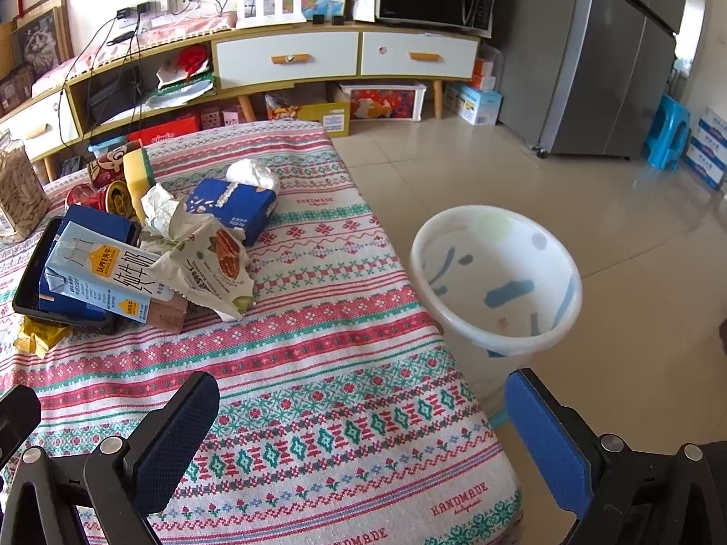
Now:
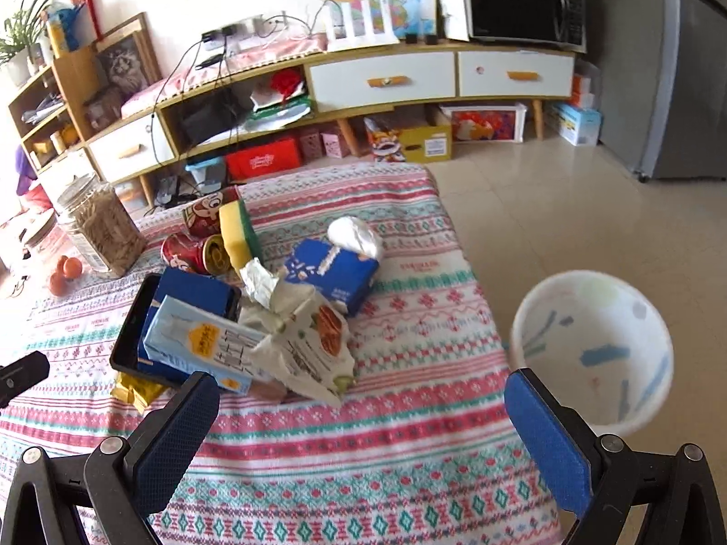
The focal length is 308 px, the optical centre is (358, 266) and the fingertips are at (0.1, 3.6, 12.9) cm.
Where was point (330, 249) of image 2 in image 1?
[228, 185]
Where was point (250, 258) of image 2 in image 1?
[151, 187]
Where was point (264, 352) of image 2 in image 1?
[163, 267]
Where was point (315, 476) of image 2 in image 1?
[221, 402]
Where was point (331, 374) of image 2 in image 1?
[230, 296]
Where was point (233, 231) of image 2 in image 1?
[136, 171]
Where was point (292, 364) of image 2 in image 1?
[191, 280]
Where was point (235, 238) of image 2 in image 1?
[138, 176]
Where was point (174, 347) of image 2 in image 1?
[74, 268]
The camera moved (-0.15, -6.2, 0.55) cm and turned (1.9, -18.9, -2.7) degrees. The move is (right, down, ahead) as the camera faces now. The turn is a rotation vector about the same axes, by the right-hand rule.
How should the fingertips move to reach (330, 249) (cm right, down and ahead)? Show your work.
Same point in image 1: (228, 185)
Lens distortion: too large to triangulate
Depth ~ 33.4 cm
Right of the camera = (x - centre x) * depth / focal length = (330 - 358) * 33.4 / 308 = -3.0 cm
Down from the camera = (y - centre y) * depth / focal length = (249 - 266) * 33.4 / 308 = -1.8 cm
From the fingertips = (right, down, depth) - fingertips = (-3.0, -1.8, 33.4) - (0.1, 3.6, 12.9) = (-3.1, -5.4, 20.5) cm
Would closing now pinch that exact spot? no
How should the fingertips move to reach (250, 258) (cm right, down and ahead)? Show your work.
Same point in image 1: (151, 187)
Lens distortion: too large to triangulate
Depth ~ 32.5 cm
Right of the camera ~ -11.9 cm
Down from the camera ~ -0.9 cm
From the fingertips = (right, down, depth) - fingertips = (-11.9, -0.9, 32.5) - (0.1, 3.6, 12.9) = (-12.0, -4.5, 19.6) cm
Would closing now pinch that exact spot? no
